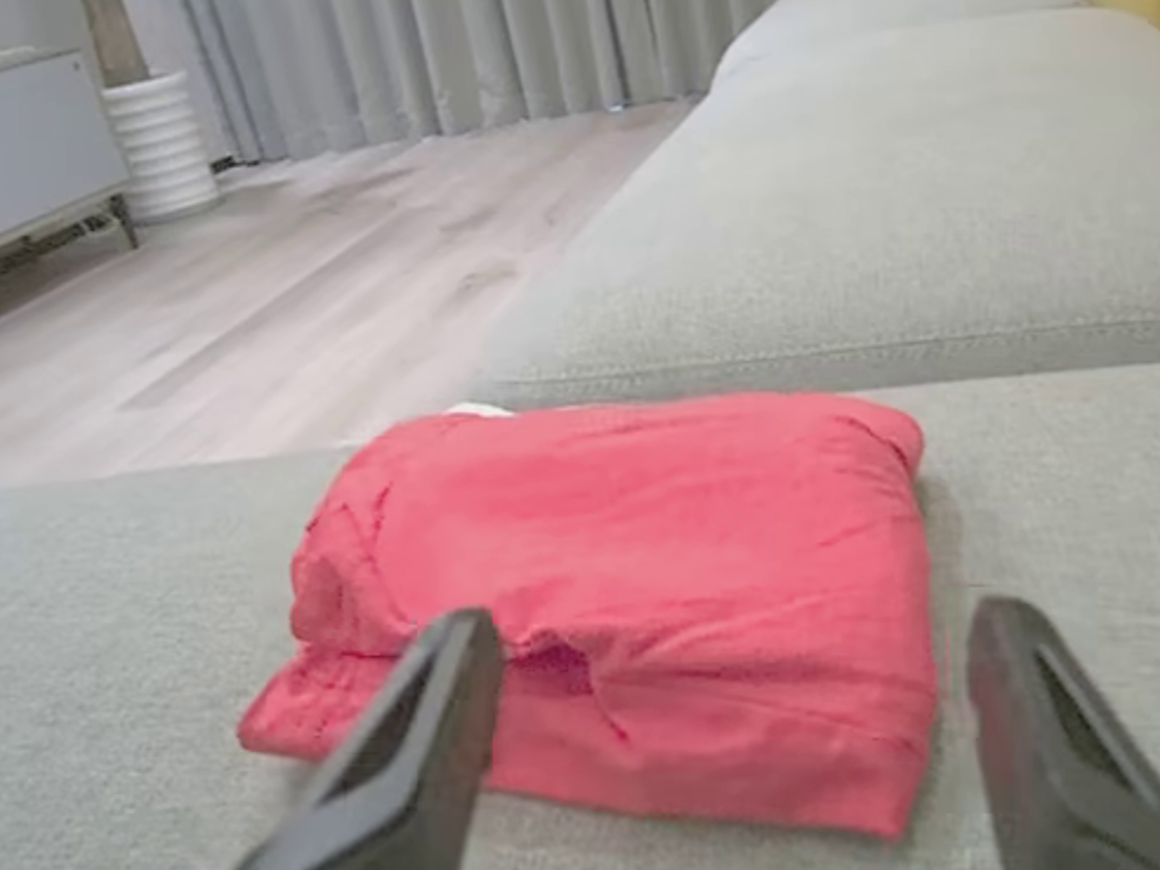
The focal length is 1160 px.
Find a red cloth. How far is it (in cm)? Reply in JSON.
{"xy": [682, 541], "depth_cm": 26.8}
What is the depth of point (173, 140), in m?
3.137
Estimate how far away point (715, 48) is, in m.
3.503
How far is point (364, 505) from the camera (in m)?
0.295
